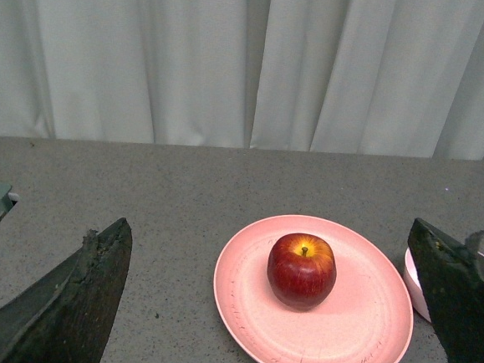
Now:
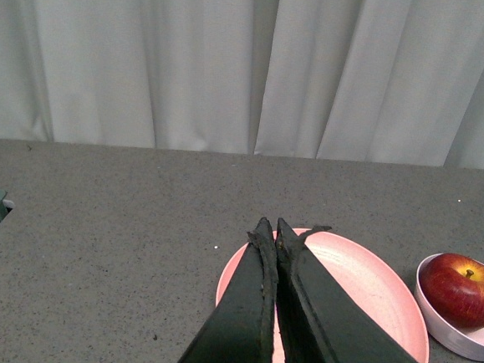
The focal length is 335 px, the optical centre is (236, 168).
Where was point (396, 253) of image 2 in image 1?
[385, 238]
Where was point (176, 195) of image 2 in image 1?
[175, 187]
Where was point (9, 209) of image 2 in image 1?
[14, 202]
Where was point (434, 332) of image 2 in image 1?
[419, 308]
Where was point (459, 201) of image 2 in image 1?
[446, 189]
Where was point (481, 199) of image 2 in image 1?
[467, 187]
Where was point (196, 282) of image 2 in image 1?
[194, 266]
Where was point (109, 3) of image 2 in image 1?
[108, 4]
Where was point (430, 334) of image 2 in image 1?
[415, 309]
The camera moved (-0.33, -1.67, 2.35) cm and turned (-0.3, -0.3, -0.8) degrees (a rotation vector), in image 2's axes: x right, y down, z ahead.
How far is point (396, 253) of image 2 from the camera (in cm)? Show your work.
Match in image 1: (385, 238)
Lens distortion: small
With the camera's turn undone = (385, 238) rotated by (0.3, 0.3, 0.8) degrees = (386, 238)
Shift in y = 238 - 253 = -15 px
Pixels from centre = 238 - 168 = 70 px
Depth = (focal length * move down - pixels from centre * move ahead) / shift = (335 * (-1.67) - 70 * 2.35) / (-15) = (-559.45 - 164.5) / (-15) = -723.95 / (-15) = 48.3 cm
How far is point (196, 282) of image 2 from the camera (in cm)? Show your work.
Match in image 1: (194, 266)
Lens distortion: small
With the camera's turn undone = (194, 266) rotated by (0.3, 0.3, 0.8) degrees = (194, 263)
Shift in y = 263 - 282 = -19 px
Pixels from centre = 263 - 168 = 95 px
Depth = (focal length * move down - pixels from centre * move ahead) / shift = (335 * (-1.67) - 95 * 2.35) / (-19) = (-559.45 - 223.25) / (-19) = -782.7 / (-19) = 41.2 cm
